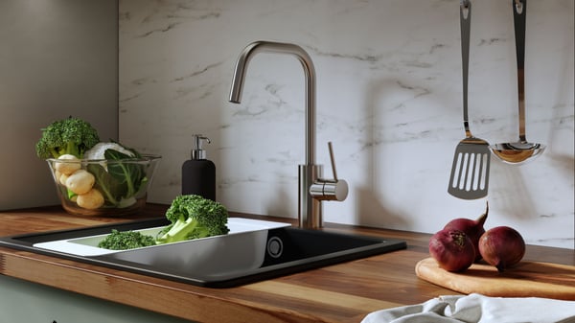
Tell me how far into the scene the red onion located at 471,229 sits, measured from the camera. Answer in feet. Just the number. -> 6.2
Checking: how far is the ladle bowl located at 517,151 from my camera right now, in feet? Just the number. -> 6.7
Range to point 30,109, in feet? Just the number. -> 8.5
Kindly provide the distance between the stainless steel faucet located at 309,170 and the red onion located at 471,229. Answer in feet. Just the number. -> 1.6
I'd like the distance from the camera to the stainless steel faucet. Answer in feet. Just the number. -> 7.4
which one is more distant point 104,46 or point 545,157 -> point 104,46
